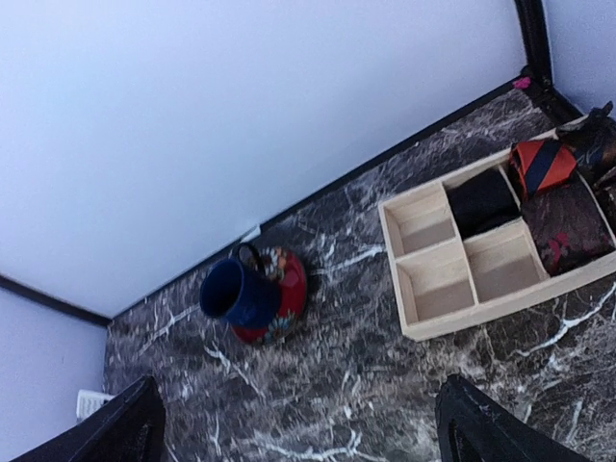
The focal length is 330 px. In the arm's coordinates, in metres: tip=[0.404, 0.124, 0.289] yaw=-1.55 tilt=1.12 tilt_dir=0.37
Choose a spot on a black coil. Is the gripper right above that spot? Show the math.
Black coil: at (481, 200)
Going straight down, the gripper lands at: (456, 398)
Offset right in the image ≈ 0.075 m
Offset up in the image ≈ 0.184 m
Image right, in the arm's axes = (cos(yaw), sin(yaw)) = (cos(-1.55), sin(-1.55)) = (0.021, -1.000)
Image up, in the arm's axes = (-sin(yaw), cos(yaw)) = (1.000, 0.021)
Move = offset right * image right + offset up * image up = 0.075 * (0.021, -1.000) + 0.184 * (1.000, 0.021) = (0.186, -0.071) m
Goal = tip + move = (0.404, 0.124) + (0.186, -0.071) = (0.590, 0.053) m
Length of the move = sqrt(0.186^2 + (-0.071)^2) = 0.199 m
Lined up (within 0.02 m)? 0.199 >= 0.02, so no
